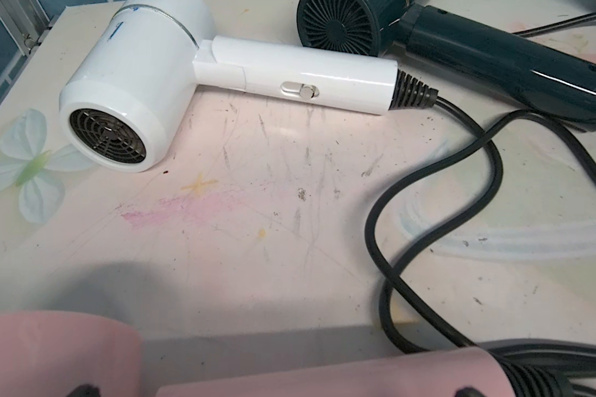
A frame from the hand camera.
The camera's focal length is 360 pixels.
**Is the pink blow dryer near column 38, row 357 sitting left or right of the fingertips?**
Left

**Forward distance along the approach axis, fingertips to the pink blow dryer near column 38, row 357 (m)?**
0.019m

